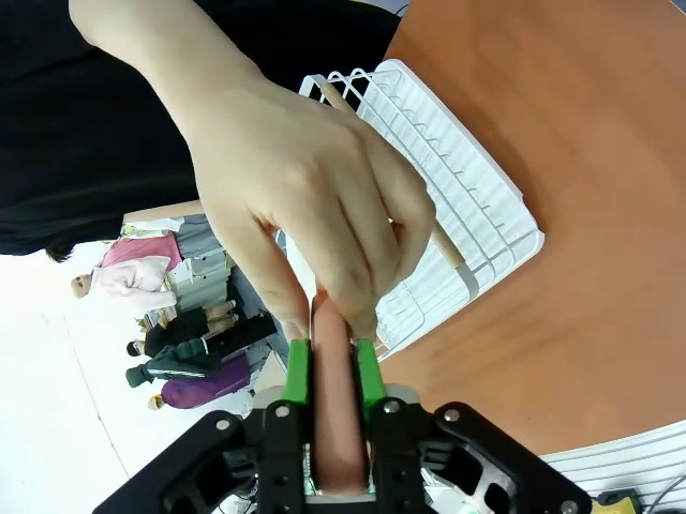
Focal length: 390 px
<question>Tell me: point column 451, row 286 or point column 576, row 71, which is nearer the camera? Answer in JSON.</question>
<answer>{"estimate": "point column 576, row 71"}</answer>
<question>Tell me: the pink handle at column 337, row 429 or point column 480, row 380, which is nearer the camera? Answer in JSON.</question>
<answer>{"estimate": "pink handle at column 337, row 429"}</answer>
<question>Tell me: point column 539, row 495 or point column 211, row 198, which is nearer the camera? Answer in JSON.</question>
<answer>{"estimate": "point column 539, row 495"}</answer>
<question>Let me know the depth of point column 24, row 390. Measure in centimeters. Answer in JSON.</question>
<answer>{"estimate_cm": 306.9}</answer>
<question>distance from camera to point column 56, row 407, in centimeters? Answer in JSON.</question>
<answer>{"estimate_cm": 319.8}</answer>
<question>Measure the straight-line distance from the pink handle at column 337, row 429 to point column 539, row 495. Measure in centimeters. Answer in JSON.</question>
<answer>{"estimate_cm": 6.2}</answer>
